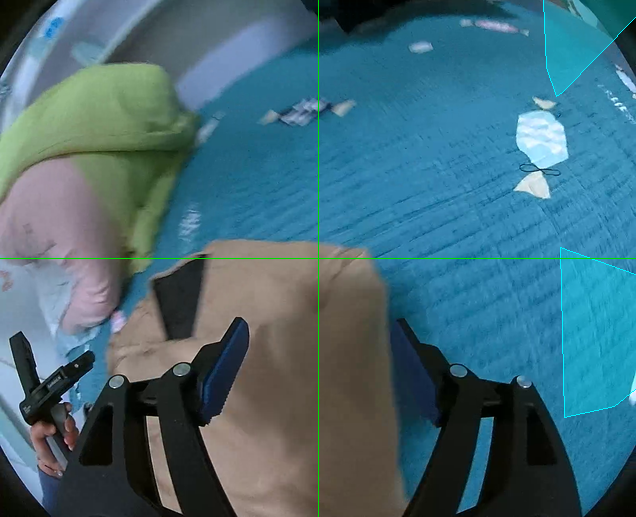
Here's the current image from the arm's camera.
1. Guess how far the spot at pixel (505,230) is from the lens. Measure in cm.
14.1 centimeters.
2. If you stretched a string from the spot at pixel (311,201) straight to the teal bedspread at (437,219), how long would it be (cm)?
12.0 centimeters.
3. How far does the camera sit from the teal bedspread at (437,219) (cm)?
17.0 centimeters.
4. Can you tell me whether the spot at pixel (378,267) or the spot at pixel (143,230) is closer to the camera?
The spot at pixel (378,267).
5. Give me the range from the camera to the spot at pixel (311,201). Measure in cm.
23.4 centimeters.
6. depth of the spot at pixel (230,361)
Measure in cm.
8.8 centimeters.
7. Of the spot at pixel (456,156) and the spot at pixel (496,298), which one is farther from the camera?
The spot at pixel (456,156).
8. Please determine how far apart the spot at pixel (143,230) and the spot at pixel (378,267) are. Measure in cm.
41.2 centimeters.
